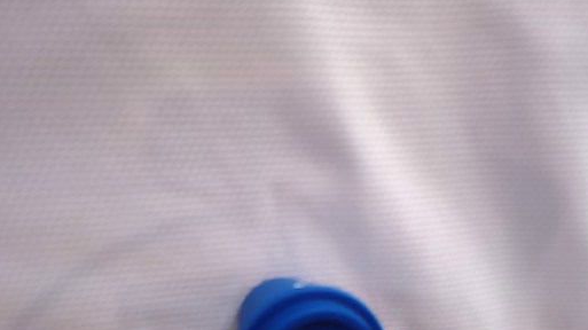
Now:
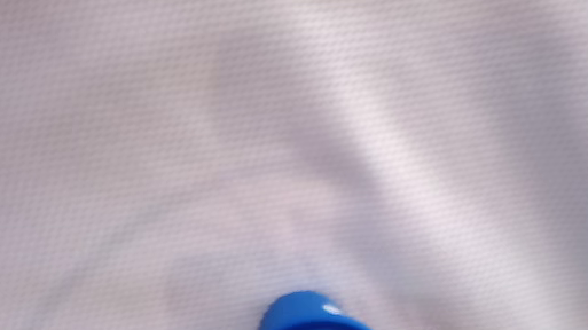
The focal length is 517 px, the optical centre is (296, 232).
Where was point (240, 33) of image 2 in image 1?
[245, 5]
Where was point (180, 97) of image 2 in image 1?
[180, 58]
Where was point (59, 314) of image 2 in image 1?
[25, 265]
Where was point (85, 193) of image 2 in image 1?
[71, 140]
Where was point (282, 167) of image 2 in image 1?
[271, 140]
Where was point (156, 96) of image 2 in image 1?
[157, 53]
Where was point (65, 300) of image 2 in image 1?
[34, 251]
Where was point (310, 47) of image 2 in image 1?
[309, 28]
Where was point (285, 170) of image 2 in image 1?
[274, 143]
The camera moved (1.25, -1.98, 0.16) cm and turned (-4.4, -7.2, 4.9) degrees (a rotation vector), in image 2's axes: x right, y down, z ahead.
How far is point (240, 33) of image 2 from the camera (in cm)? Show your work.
Match in image 1: (245, 5)
Lens distortion: small
With the camera's turn undone = (245, 5) rotated by (4.4, 7.2, -4.9) degrees = (288, -40)
Shift in y = -40 - 33 = -73 px
Pixels from centre = -40 - 232 = -272 px
Depth = (focal length * move down - pixels from centre * move ahead) / shift = (517 * (-1.98) - (-272) * 0.16) / (-73) = (-1023.66 - (-43.52)) / (-73) = -980.14 / (-73) = 13.4 cm
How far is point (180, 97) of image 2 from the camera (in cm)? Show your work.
Match in image 1: (180, 58)
Lens distortion: small
With the camera's turn undone = (180, 58) rotated by (4.4, 7.2, -4.9) degrees = (228, 25)
Shift in y = 25 - 97 = -72 px
Pixels from centre = 25 - 232 = -207 px
Depth = (focal length * move down - pixels from centre * move ahead) / shift = (517 * (-1.98) - (-207) * 0.16) / (-72) = (-1023.66 - (-33.12)) / (-72) = -990.54 / (-72) = 13.8 cm
